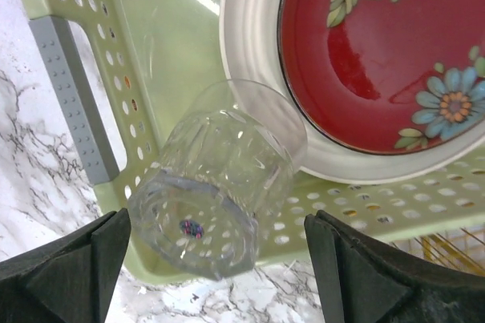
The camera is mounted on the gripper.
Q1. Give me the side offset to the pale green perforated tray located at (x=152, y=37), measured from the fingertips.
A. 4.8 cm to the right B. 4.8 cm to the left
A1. B. 4.8 cm to the left

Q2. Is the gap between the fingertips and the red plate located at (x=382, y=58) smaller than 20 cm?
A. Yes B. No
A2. A. Yes

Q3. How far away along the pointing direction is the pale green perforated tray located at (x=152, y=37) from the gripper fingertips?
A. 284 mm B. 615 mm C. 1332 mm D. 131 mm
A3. D. 131 mm

